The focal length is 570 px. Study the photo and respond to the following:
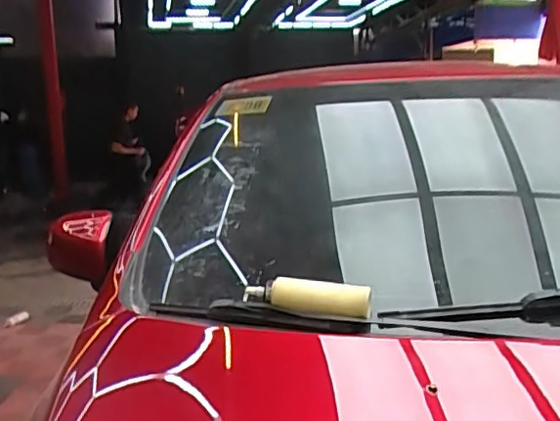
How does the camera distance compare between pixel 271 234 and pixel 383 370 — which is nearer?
pixel 271 234

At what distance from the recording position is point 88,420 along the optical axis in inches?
63.94

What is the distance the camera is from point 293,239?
40.74 inches

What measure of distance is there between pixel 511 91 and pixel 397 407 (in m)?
1.19

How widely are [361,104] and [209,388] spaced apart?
3.551 ft

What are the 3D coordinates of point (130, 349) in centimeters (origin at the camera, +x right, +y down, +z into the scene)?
(-41.7, 38.5, 157.8)

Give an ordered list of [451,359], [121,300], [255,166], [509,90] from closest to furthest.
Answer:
[121,300], [255,166], [451,359], [509,90]

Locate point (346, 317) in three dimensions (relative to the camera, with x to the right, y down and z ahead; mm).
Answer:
(100, 161, 860)

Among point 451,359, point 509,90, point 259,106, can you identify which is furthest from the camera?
point 509,90

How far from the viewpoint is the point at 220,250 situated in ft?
3.56

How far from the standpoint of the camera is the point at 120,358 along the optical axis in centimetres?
160.9

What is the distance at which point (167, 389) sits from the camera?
1.66 metres

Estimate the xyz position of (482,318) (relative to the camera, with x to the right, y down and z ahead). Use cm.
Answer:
(31.2, 16.7, 88.8)

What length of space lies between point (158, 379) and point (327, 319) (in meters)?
0.92

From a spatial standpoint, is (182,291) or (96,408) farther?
(96,408)

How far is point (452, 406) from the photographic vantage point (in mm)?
1459

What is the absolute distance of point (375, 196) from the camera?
2302mm

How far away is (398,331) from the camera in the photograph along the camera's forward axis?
2.853ft

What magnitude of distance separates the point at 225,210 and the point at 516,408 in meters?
0.88

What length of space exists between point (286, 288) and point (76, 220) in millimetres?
772

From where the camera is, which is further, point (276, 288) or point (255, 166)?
point (255, 166)

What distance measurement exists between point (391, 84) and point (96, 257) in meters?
1.00

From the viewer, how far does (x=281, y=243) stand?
3.397 feet
